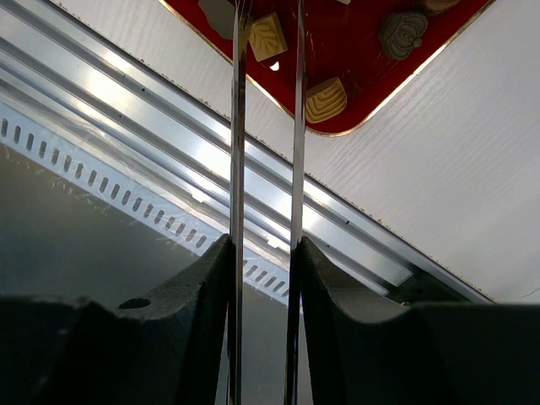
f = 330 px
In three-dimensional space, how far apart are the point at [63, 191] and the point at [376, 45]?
Roughly 28.2 cm
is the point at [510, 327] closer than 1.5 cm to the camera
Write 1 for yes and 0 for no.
0
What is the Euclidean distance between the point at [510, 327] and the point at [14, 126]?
Roughly 34.0 cm
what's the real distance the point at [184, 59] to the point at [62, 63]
Roughly 9.2 cm
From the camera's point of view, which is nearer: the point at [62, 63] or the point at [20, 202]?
The point at [62, 63]
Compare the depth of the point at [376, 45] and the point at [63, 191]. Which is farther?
The point at [63, 191]
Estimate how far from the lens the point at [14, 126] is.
Roughly 26.8 cm
